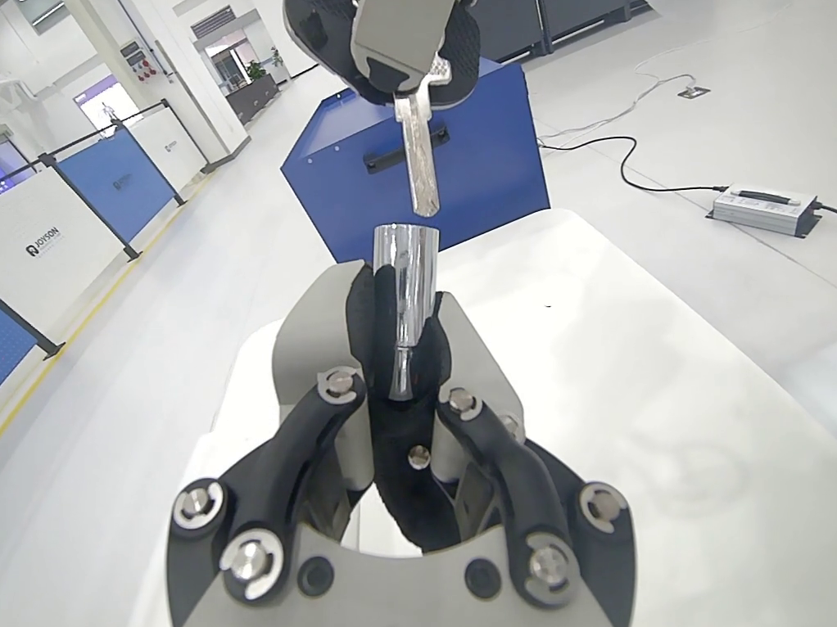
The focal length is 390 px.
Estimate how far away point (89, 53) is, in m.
5.177
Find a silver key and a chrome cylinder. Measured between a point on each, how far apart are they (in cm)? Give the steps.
Silver key: at (413, 110), depth ≈ 11.3 cm
Chrome cylinder: at (405, 248), depth ≈ 12.0 cm
Difference in the image plane ≈ 4.0 cm
Depth difference = 12.0 − 11.3 = 0.7 cm
Straight-line distance = √(difference in the image plane² + depth difference²) = √(4.0² + 0.7²) = 4.1 cm
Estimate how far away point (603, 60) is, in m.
3.003
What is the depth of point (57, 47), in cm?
501.9
